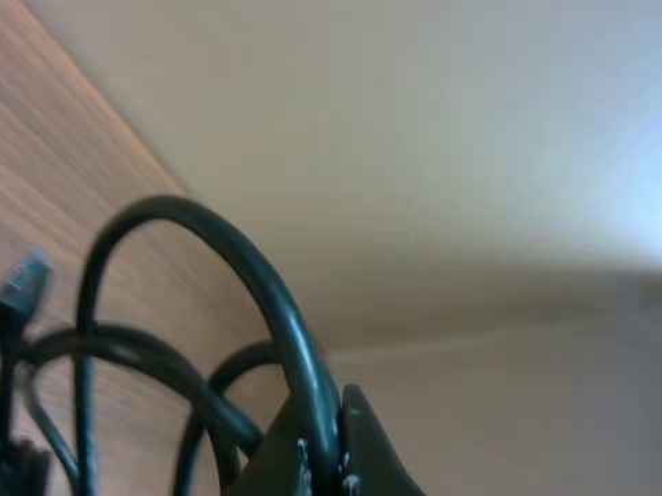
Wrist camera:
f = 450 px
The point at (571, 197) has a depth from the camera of 57.4cm.
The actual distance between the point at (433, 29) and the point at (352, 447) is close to 39.8cm.
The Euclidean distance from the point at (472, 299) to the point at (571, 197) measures 27.0cm.
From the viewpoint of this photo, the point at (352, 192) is 55.9cm away.
